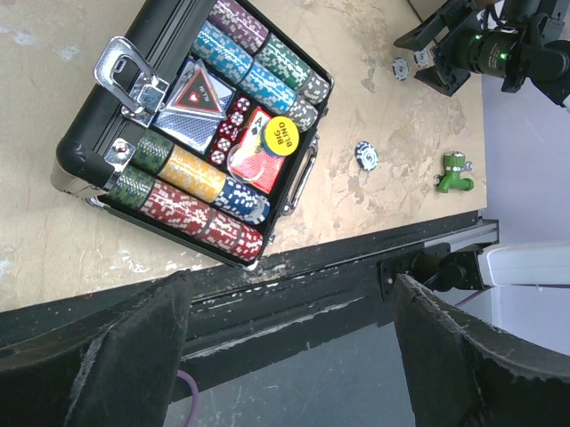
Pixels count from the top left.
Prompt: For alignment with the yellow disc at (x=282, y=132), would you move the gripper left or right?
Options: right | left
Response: left

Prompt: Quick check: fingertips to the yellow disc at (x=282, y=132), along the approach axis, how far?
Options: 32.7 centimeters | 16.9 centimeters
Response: 32.7 centimeters

